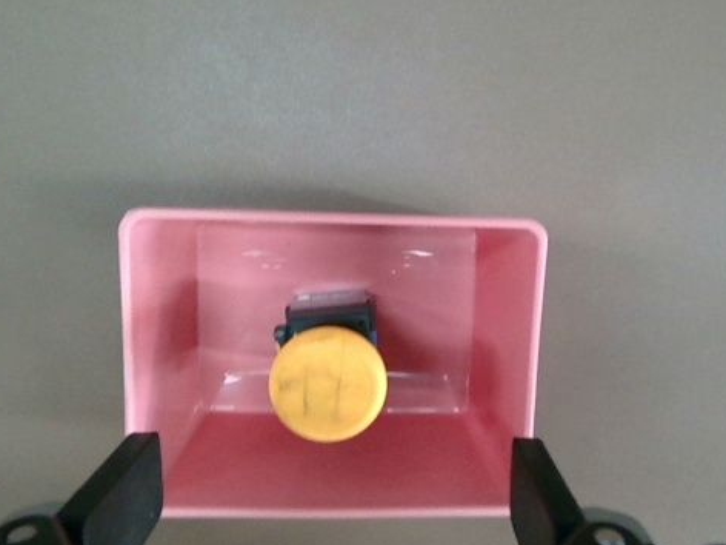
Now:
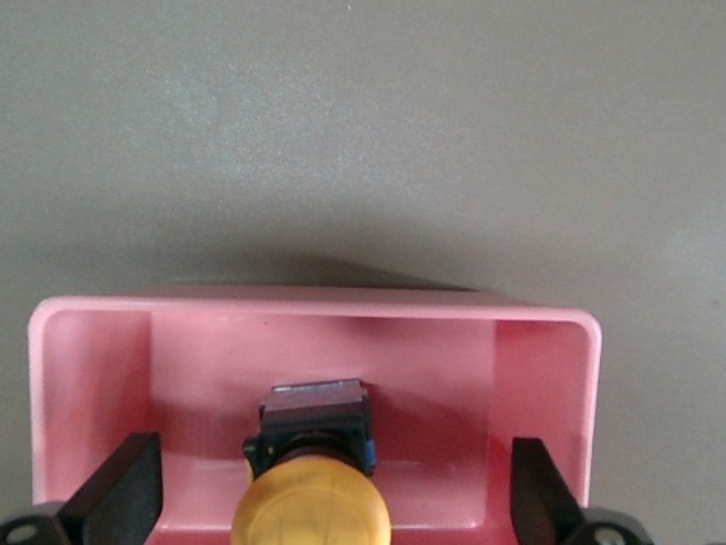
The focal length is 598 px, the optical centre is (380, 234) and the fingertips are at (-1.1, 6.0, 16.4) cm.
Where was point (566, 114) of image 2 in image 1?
[536, 72]
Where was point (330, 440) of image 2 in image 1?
[342, 323]
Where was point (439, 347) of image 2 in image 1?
[429, 262]
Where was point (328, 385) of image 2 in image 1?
[340, 294]
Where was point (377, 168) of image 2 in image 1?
[379, 118]
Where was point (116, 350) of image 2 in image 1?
[174, 259]
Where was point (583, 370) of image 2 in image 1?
[535, 267]
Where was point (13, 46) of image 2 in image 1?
[82, 19]
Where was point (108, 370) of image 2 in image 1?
[170, 273]
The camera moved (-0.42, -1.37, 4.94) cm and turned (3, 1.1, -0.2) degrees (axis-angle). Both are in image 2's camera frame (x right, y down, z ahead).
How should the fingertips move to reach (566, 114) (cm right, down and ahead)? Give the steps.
Same point in image 1: (536, 72)
Lens distortion: small
Corrected for the turn = (536, 72) rotated by (-3, -1.1, 0.2) degrees = (522, 106)
Disparity in x = 522 - 566 = -44 px
Pixels from centre = 522 - 380 = 142 px
Depth = (focal length * move right - pixels from centre * move ahead) / disparity = (598 * (-0.42) - 142 * 4.94) / (-44) = (-251.16 - 701.48) / (-44) = -952.64 / (-44) = 21.7 cm
Right of the camera = (x - centre x) * depth / focal length = (566 - 380) * 21.7 / 598 = 6.7 cm
Down from the camera = (y - centre y) * depth / focal length = (114 - 234) * 21.7 / 598 = -4.4 cm
From the fingertips = (right, down, depth) - fingertips = (6.7, -4.4, 21.7) - (-1.1, 6.0, 16.4) = (7.8, -10.4, 5.3) cm
Would the fingertips close on that exact spot? no
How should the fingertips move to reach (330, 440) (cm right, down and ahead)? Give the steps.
Same point in image 1: (342, 323)
Lens distortion: small
Corrected for the turn = (342, 323) rotated by (-3, -1.1, 0.2) degrees = (330, 355)
Disparity in y = 355 - 440 = -85 px
Pixels from centre = 355 - 234 = 121 px
Depth = (focal length * move down - pixels from centre * move ahead) / disparity = (598 * (-1.37) - 121 * 4.94) / (-85) = (-819.26 - 597.74) / (-85) = -1417 / (-85) = 16.7 cm
Right of the camera = (x - centre x) * depth / focal length = (330 - 380) * 16.7 / 598 = -1.4 cm
Down from the camera = (y - centre y) * depth / focal length = (440 - 234) * 16.7 / 598 = 5.8 cm
From the fingertips = (right, down, depth) - fingertips = (-1.4, 5.8, 16.7) - (-1.1, 6.0, 16.4) = (-0.3, -0.2, 0.3) cm
Would the fingertips close on that exact spot? yes
